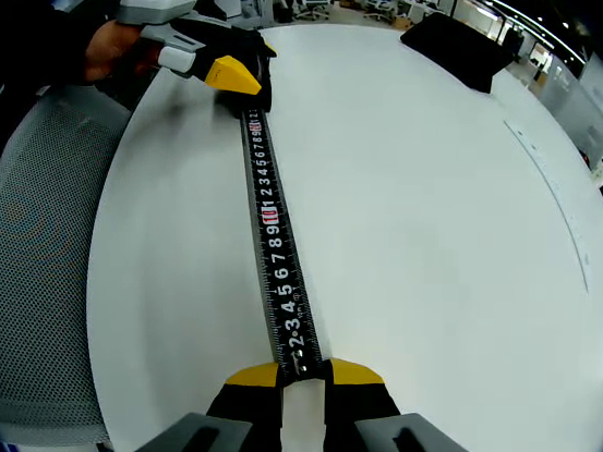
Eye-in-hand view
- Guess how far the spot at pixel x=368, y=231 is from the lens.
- ~0.155 meters.
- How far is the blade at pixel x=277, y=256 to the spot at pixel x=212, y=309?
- ~0.058 meters.
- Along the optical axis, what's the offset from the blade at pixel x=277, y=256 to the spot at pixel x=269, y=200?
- ~0.020 meters.
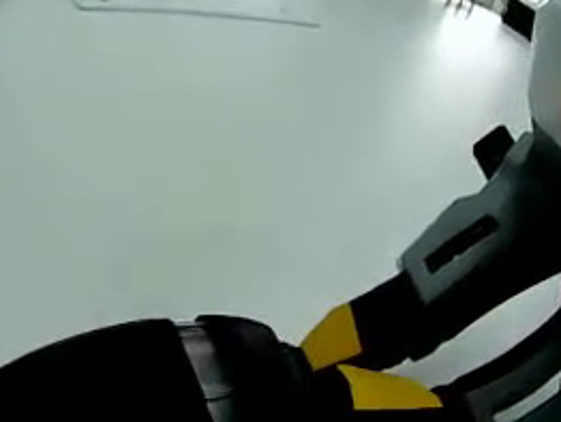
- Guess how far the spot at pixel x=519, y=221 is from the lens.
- ~0.123 meters.
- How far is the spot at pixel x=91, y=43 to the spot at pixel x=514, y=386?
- ~0.368 meters.
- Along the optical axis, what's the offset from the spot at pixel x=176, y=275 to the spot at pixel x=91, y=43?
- ~0.127 meters.
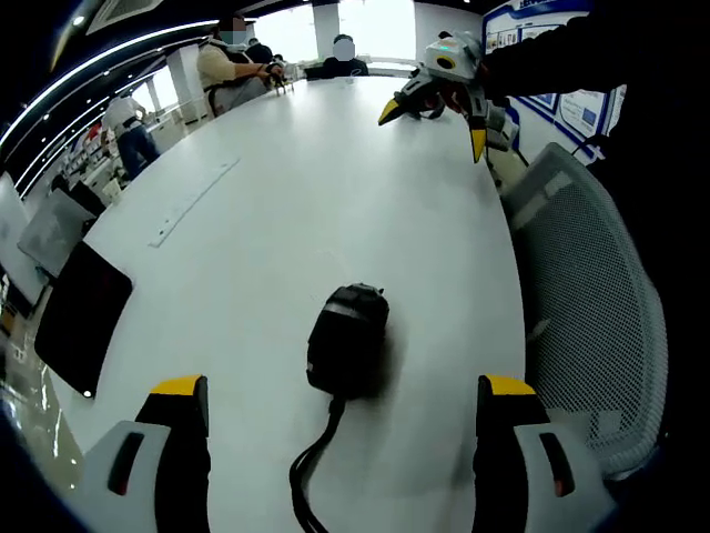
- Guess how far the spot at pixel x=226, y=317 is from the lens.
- ~0.253 meters.
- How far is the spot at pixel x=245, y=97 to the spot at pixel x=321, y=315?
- ~1.560 meters.
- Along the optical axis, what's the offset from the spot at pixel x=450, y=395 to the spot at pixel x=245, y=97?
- ~0.860 meters.
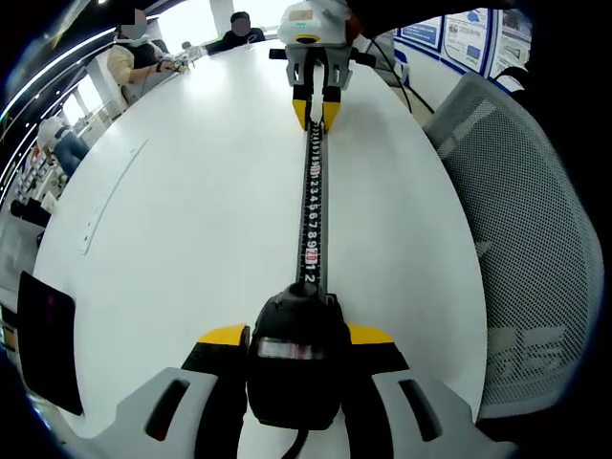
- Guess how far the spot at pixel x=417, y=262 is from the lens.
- ~0.178 meters.
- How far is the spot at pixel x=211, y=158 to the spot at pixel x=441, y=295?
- ~0.347 meters.
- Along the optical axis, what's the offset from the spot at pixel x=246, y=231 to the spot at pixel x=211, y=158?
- ~0.065 meters.
